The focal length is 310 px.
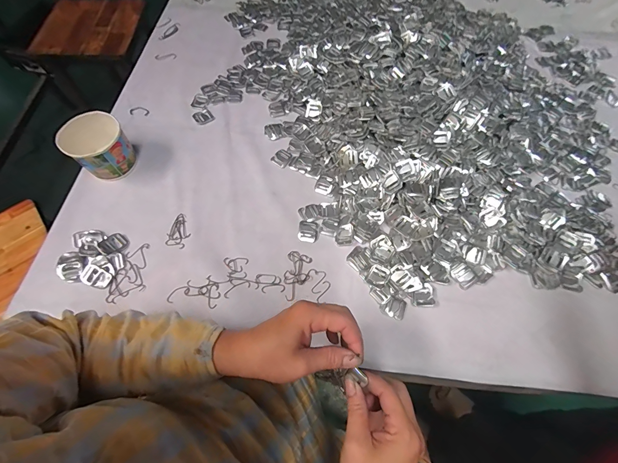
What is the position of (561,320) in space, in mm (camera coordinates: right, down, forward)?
(357, 127, 431)

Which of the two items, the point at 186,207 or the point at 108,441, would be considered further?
the point at 186,207

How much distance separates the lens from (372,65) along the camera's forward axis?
581mm

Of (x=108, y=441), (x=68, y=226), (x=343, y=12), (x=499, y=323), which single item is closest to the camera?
(x=108, y=441)

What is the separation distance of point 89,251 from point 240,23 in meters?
0.598

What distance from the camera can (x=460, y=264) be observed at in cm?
46.0

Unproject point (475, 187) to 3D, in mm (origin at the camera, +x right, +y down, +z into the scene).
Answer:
(275, -72, 503)

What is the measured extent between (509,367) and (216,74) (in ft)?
2.345

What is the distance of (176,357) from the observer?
285 mm

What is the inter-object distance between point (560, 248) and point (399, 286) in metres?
0.255

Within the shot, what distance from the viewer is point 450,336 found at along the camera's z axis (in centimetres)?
42.1

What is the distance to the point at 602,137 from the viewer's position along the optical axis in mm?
570

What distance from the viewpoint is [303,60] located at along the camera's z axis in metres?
0.626

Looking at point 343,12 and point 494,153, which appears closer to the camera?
point 494,153

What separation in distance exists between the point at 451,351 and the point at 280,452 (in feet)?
0.823

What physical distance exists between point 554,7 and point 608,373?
2.694 feet

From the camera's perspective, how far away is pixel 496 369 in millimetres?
400

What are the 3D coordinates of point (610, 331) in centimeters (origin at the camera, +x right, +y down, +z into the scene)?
(42.1, 13.9, 42.7)

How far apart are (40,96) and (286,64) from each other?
1.261 m

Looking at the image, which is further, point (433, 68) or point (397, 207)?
point (433, 68)

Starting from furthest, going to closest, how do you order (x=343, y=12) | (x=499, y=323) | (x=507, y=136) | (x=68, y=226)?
(x=343, y=12) → (x=507, y=136) → (x=68, y=226) → (x=499, y=323)

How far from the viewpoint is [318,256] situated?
0.475 m

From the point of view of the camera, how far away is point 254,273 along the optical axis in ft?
1.516
